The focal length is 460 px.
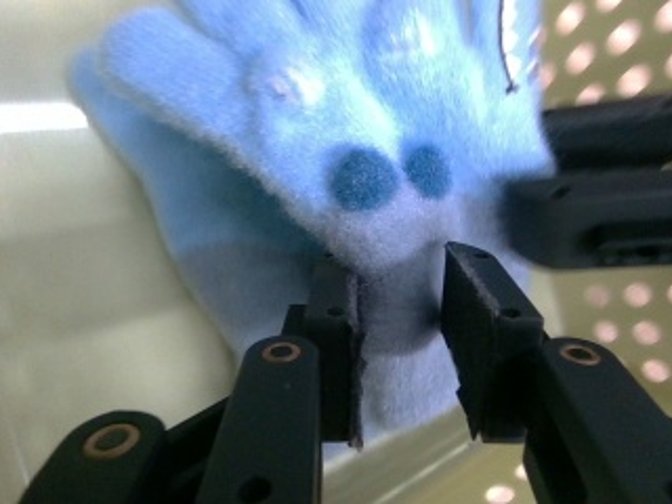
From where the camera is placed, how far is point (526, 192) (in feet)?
0.286

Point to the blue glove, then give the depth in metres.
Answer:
(358,158), 0.093 metres

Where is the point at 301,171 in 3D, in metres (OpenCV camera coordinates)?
(-0.007, -0.016, 0.091)

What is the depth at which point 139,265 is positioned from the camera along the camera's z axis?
0.133m

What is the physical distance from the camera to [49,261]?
123 millimetres

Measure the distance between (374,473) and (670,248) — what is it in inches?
4.66

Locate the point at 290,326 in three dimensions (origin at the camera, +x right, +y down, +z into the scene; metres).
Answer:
(-0.008, 0.013, 0.083)

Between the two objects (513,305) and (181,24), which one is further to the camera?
(181,24)

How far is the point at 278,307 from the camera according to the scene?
0.400 feet

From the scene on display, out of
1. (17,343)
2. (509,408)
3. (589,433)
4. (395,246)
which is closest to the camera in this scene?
(589,433)

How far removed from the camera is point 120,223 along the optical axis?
0.131 meters

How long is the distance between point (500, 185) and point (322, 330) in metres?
0.056

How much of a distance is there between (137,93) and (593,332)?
209 millimetres

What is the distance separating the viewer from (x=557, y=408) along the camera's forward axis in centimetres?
5.7

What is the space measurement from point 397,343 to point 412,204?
1.20 inches

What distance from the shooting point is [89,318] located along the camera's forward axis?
126 millimetres

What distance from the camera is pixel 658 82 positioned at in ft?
0.489

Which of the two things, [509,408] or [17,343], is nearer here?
[509,408]
